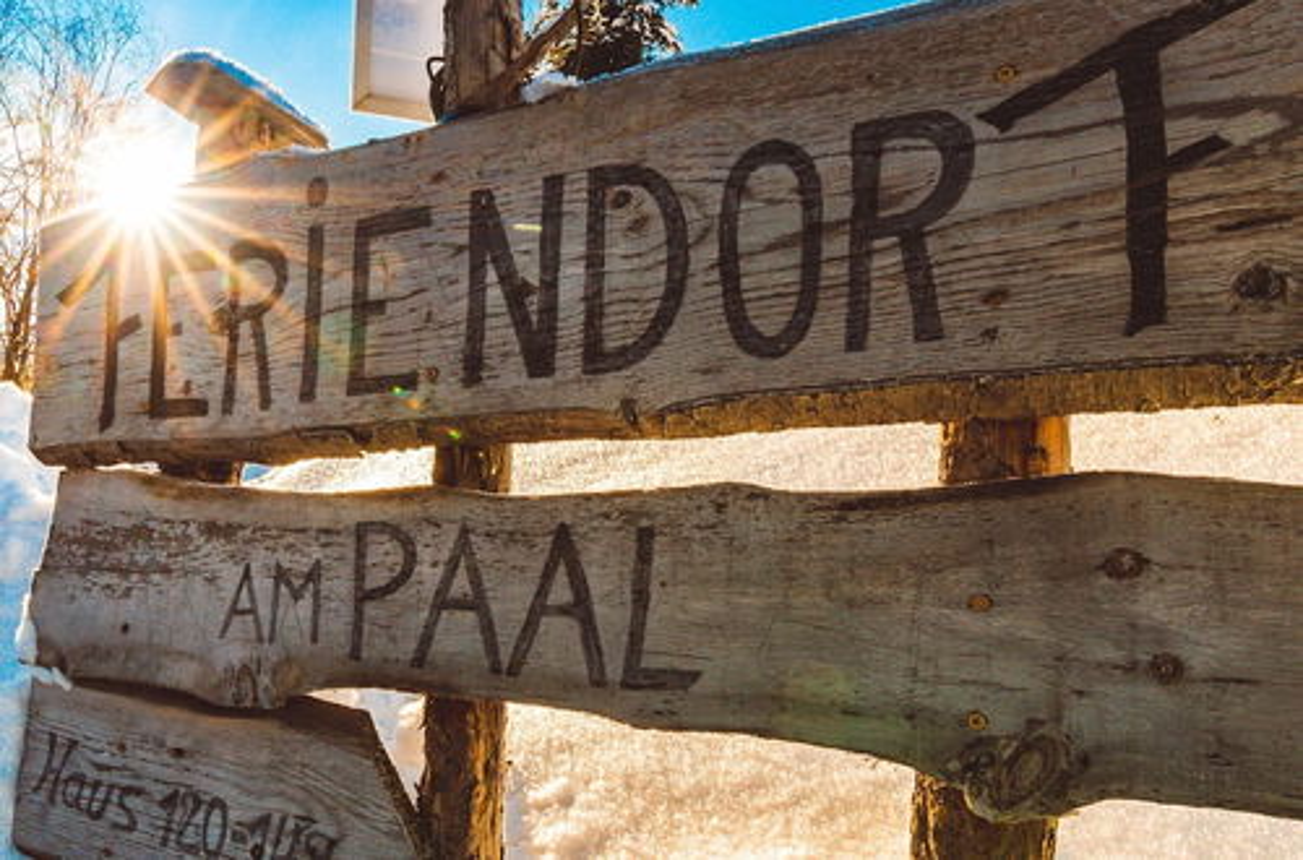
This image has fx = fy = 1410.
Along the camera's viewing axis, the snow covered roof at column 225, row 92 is 167.6 cm out.
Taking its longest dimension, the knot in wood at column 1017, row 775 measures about 9.0 cm.
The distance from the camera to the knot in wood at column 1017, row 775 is 107.8 cm.
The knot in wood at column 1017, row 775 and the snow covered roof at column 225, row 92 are 119.4 cm apart.
